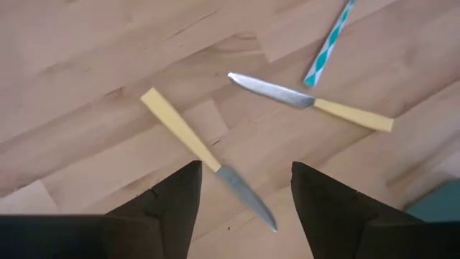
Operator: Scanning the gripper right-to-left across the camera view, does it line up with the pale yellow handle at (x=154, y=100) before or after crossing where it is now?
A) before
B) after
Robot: B
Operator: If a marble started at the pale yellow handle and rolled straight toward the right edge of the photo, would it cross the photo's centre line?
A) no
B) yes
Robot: B
